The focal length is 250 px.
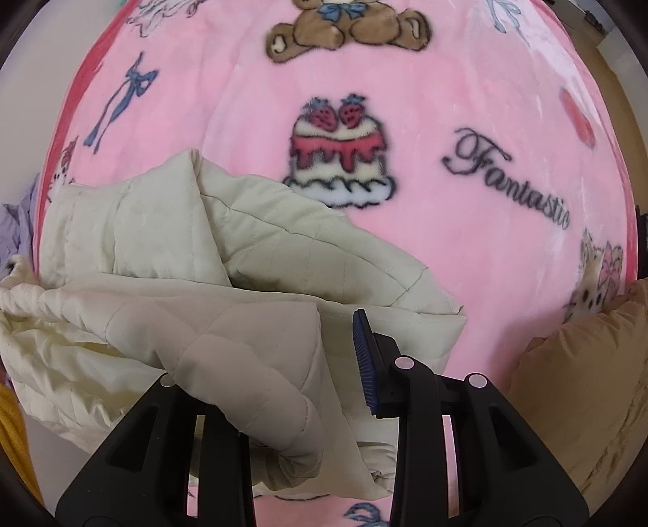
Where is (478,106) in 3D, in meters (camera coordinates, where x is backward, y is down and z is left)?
(-0.170, -0.141, -0.145)

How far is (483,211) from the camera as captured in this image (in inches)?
6.73

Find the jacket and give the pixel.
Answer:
[242,251]

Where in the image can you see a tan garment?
[587, 384]

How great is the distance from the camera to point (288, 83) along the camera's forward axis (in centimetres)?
19.4

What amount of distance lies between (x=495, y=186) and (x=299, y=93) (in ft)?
0.627

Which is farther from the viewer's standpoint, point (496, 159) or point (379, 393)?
point (496, 159)

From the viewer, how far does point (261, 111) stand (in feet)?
0.648

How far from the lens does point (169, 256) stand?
0.135 meters

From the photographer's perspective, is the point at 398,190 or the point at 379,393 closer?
the point at 379,393

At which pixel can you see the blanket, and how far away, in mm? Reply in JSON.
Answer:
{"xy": [465, 243], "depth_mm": 174}

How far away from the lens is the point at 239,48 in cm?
20.3

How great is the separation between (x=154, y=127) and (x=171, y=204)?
0.181m

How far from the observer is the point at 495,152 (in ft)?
0.552

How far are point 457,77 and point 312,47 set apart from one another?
150 millimetres

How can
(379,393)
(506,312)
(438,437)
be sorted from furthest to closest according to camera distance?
1. (506,312)
2. (379,393)
3. (438,437)

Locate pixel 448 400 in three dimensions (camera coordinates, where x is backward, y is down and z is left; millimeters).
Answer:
(-61, 44, -38)

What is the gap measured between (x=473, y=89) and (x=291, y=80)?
0.583ft

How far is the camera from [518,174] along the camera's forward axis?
16.5 cm

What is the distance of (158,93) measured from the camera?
8.67 inches
